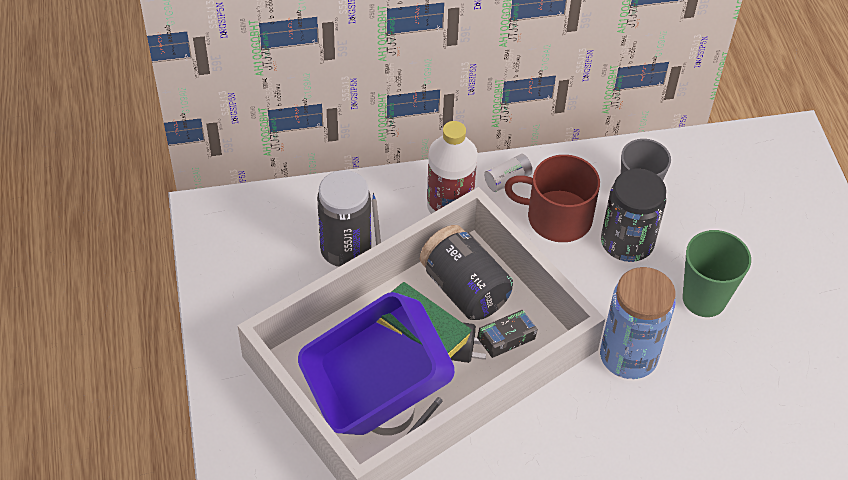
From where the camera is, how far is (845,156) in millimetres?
2896

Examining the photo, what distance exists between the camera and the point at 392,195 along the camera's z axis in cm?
195.2

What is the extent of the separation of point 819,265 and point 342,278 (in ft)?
2.146

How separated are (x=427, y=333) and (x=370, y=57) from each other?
73.6 cm

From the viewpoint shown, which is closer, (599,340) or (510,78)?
(599,340)

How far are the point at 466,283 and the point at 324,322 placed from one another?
0.196 m

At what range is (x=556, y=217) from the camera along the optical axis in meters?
1.867

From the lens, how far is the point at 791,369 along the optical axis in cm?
179.7

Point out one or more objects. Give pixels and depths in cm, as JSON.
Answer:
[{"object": "cup", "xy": [715, 264], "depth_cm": 184.5}, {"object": "bottle", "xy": [450, 167], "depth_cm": 183.6}]

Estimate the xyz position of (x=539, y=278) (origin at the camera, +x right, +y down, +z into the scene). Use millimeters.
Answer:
(151, 50, 1817)

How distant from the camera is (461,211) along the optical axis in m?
1.857

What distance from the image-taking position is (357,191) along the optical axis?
1.785 meters

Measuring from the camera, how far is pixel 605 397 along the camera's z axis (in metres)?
1.766

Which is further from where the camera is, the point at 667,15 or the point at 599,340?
the point at 667,15

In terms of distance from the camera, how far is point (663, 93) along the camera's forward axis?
8.119 ft

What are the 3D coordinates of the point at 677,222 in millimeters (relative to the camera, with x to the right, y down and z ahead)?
(353, -24, 1935)

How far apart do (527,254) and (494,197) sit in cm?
16.5

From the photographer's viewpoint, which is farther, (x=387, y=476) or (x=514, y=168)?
(x=514, y=168)
